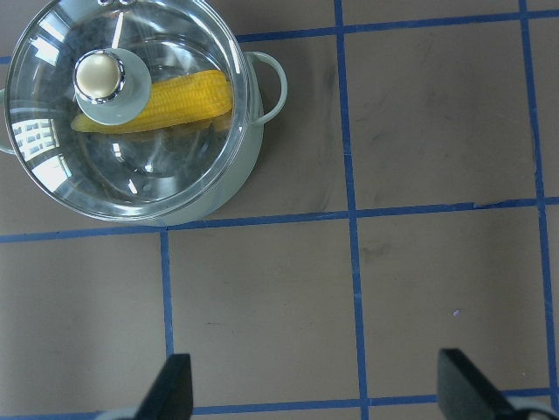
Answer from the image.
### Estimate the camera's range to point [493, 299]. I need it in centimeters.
50.2 centimetres

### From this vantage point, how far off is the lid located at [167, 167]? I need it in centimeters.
46.9 centimetres

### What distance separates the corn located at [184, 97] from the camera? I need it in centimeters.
42.7 centimetres

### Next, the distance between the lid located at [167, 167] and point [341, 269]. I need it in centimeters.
24.6 centimetres

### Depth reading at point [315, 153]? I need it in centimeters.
51.4 centimetres

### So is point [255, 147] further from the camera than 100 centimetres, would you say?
No

